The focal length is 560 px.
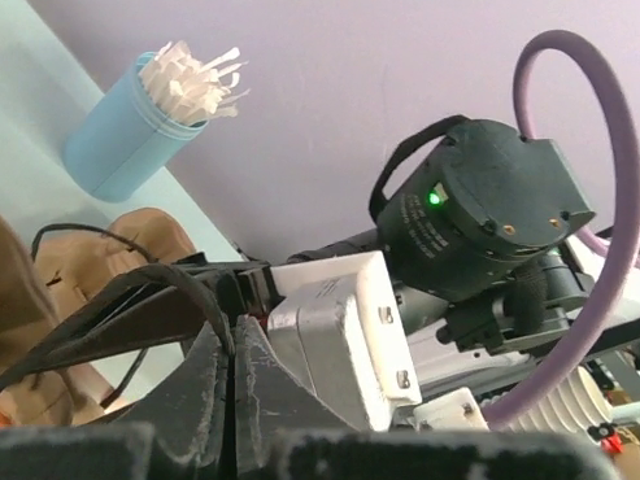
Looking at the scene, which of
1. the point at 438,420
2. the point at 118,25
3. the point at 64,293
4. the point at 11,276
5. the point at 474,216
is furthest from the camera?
the point at 118,25

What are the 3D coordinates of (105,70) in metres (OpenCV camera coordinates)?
(-0.326, -0.258, 0.817)

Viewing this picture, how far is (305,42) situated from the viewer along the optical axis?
2.407ft

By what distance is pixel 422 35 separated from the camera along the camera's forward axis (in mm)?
701

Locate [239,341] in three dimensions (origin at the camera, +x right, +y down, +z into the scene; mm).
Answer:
(-18, 22, 120)

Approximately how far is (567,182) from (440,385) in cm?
40.9

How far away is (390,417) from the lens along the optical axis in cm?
16.0

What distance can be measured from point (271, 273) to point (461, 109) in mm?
580

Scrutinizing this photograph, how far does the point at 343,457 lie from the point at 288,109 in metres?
0.77

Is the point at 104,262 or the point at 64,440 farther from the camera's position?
the point at 104,262

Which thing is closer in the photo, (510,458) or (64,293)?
(510,458)

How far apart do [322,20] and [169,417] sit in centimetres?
70.7

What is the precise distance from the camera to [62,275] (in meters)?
0.51

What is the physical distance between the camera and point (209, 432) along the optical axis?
7.3 cm

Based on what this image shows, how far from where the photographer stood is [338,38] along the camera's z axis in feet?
2.37

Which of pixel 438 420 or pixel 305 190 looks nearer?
pixel 438 420

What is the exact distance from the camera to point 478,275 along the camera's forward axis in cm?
22.2

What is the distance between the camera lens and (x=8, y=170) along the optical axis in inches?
22.36

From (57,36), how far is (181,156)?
0.26 meters

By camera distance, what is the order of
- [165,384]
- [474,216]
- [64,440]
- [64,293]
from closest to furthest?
[64,440]
[165,384]
[474,216]
[64,293]

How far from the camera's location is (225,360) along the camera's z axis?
0.11 meters

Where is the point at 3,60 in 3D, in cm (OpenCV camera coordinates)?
(-38.7, -22.1, 63.9)

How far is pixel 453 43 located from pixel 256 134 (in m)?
0.28
